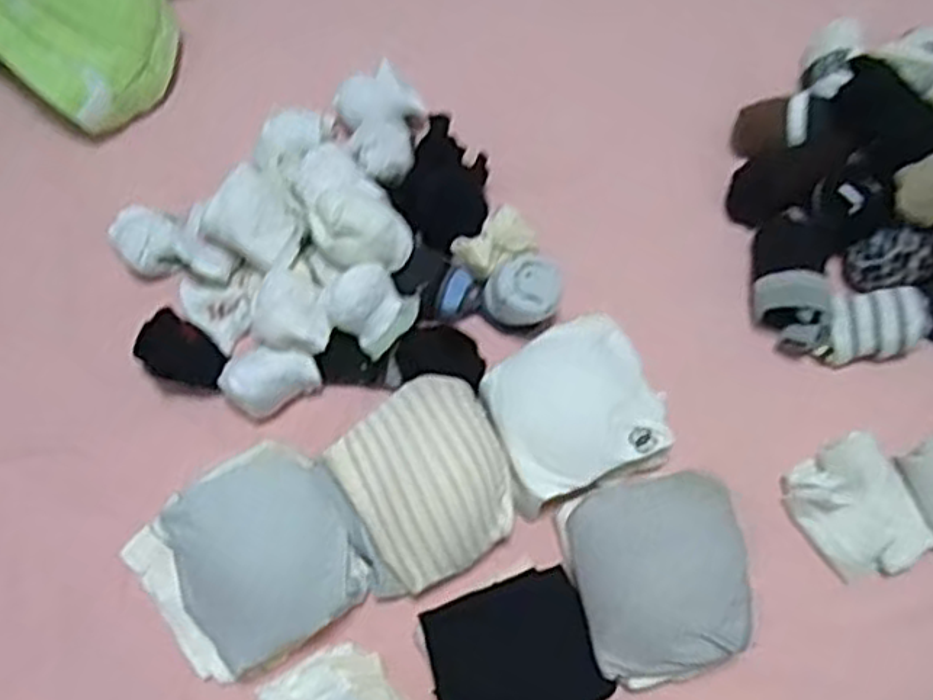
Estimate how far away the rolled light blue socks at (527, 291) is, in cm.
72.7
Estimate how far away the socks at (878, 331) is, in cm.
73.3
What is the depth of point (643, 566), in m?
0.62
